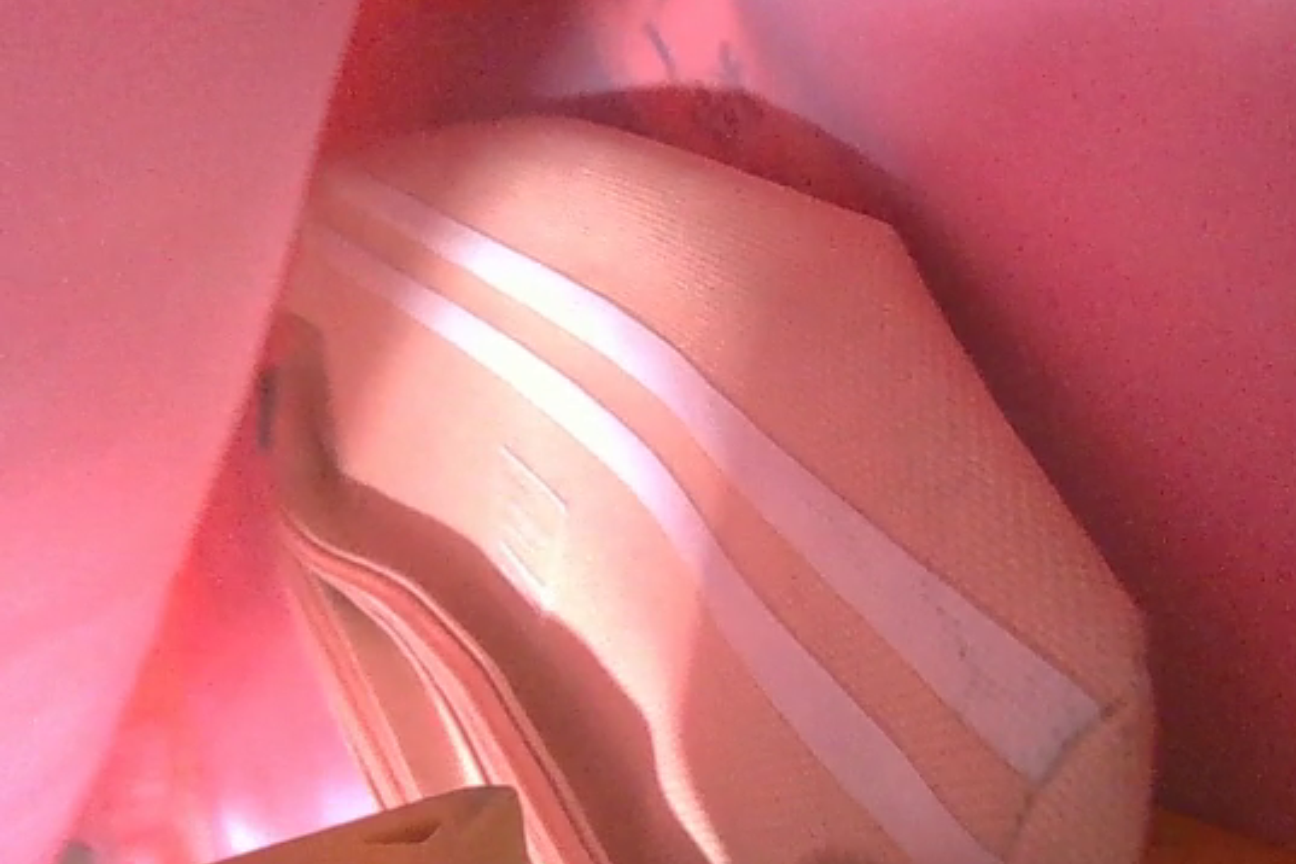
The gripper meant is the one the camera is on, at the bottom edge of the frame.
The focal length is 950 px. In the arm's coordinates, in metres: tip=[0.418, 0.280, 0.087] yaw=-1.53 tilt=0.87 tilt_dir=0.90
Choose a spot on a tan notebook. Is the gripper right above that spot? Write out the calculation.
Tan notebook: at (722, 469)
Spot straight below the gripper: (773, 831)
Offset right in the picture ~ 0.004 m
Offset up in the picture ~ 0.035 m
Picture right, in the arm's axes = (cos(yaw), sin(yaw)) = (cos(-1.53), sin(-1.53)) = (0.041, -0.999)
Picture up, in the arm's axes = (-sin(yaw), cos(yaw)) = (0.999, 0.041)
Move = offset right * picture right + offset up * picture up = 0.004 * (0.041, -0.999) + 0.035 * (0.999, 0.041) = (0.035, -0.003) m
Target = tip + move = (0.418, 0.280) + (0.035, -0.003) = (0.453, 0.277) m
Length of the move = sqrt(0.035**2 + (-0.003)**2) = 0.035 m
Lined up (within 0.02 m)? 0.035 >= 0.02, so no
